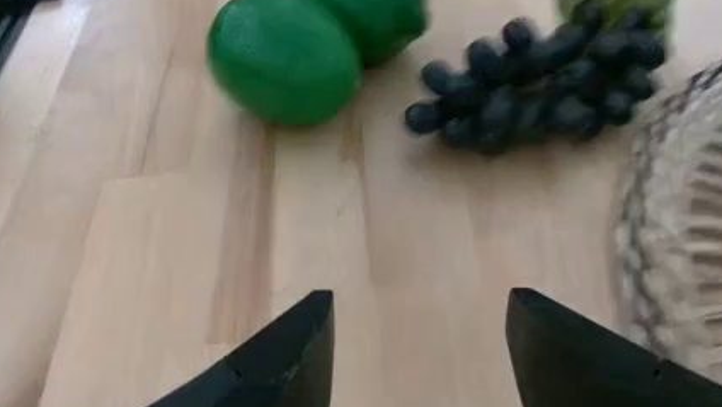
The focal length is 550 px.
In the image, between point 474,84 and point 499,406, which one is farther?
point 474,84

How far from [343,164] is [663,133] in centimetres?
16.4

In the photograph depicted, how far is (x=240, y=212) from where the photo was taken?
0.891ft

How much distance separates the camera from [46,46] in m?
0.37

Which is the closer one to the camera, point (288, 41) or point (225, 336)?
point (225, 336)

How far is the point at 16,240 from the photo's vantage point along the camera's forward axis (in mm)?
271

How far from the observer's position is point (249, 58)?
26.7 centimetres

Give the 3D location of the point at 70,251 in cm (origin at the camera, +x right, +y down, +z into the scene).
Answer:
(-14.0, 2.3, 26.4)

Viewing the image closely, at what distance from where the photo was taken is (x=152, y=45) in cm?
36.2

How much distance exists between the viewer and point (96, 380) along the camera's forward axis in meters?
0.22

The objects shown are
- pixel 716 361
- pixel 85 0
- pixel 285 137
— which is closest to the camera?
pixel 716 361

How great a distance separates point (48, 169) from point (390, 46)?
19.9cm

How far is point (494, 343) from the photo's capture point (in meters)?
0.22

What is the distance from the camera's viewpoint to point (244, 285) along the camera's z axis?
0.24 meters

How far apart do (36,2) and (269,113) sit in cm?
24.9

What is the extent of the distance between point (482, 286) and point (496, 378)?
4.1cm

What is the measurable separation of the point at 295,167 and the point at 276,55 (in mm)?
57

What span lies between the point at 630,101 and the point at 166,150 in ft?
0.80

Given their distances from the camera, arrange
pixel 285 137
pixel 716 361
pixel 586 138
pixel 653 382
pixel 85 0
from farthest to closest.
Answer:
pixel 85 0 → pixel 285 137 → pixel 586 138 → pixel 716 361 → pixel 653 382

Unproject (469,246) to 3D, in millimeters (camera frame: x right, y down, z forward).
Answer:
(49, 19, 250)

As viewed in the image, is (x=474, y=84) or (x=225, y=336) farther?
(x=474, y=84)

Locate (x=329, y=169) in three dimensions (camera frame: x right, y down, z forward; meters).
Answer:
(-0.016, -0.017, 0.284)

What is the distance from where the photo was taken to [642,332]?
213 millimetres
